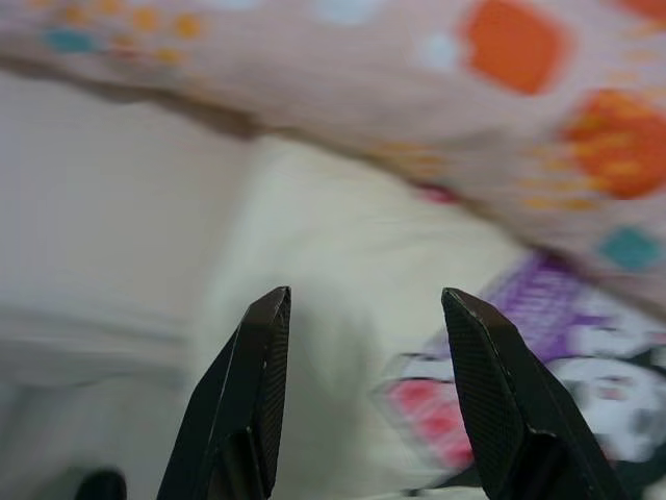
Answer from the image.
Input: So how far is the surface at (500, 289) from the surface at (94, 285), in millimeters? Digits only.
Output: 301
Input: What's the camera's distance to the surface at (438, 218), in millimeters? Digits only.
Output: 312
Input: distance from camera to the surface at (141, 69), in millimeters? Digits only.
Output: 300
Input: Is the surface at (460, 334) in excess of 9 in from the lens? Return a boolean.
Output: False
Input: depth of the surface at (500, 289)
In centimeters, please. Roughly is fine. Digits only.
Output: 30
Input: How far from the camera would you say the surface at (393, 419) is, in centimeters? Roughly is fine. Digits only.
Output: 28
